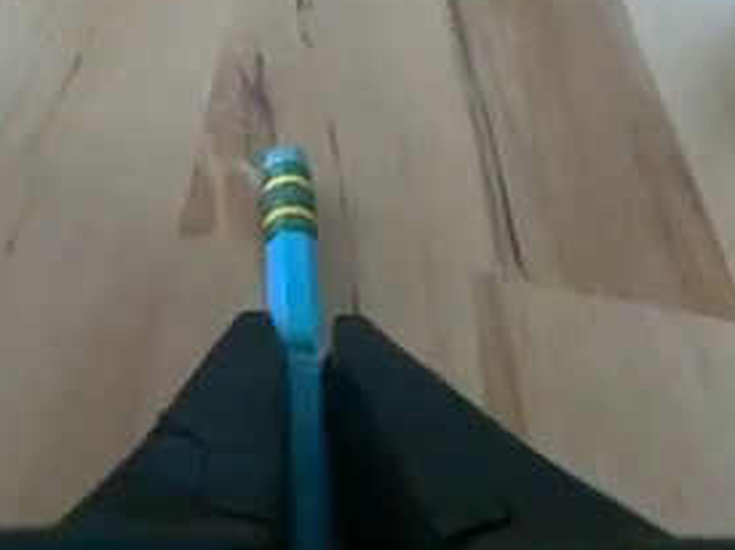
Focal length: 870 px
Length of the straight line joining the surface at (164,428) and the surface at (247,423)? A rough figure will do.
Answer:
Approx. 7 millimetres.
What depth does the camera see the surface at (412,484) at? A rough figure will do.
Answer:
Approx. 70 millimetres.
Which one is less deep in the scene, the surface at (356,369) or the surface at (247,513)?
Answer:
The surface at (247,513).
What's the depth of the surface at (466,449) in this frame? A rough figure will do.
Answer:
Approx. 74 millimetres.
